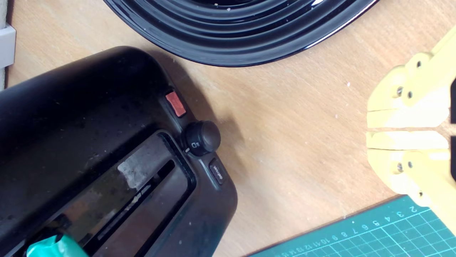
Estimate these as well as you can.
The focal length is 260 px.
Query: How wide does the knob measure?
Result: Around 1.4 inches.
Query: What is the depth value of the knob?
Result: Around 10.1 inches.
